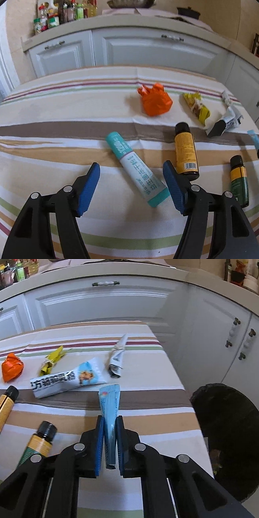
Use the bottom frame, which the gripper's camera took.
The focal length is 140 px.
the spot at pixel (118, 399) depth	14 centimetres
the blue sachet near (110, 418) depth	12 centimetres
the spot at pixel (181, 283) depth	52 centimetres
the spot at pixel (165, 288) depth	54 centimetres
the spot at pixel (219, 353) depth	48 centimetres
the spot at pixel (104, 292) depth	52 centimetres
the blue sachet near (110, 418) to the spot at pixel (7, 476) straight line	14 centimetres
